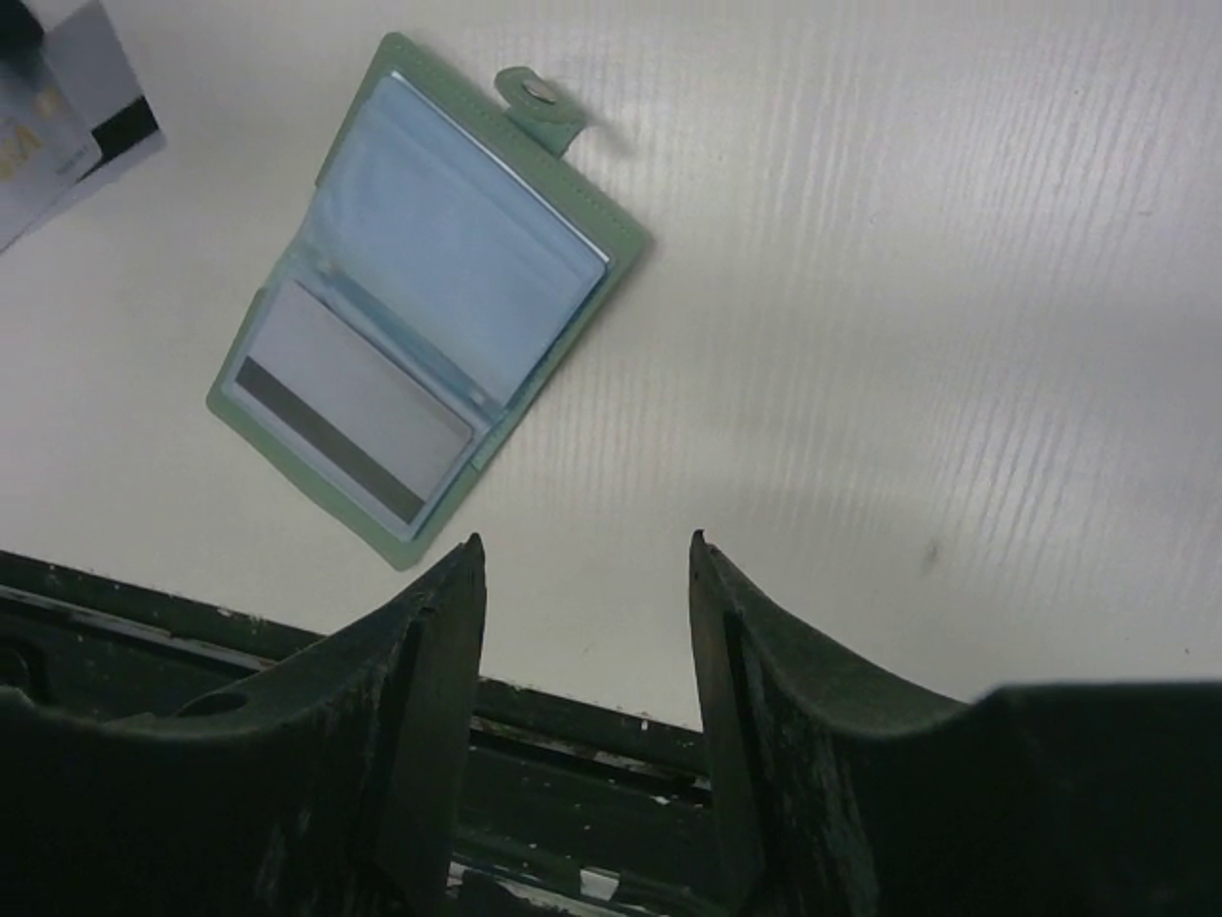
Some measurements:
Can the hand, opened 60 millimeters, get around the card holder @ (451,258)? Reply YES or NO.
NO.

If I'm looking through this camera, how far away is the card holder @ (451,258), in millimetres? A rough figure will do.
253

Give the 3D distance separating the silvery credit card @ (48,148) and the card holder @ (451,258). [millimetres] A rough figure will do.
173

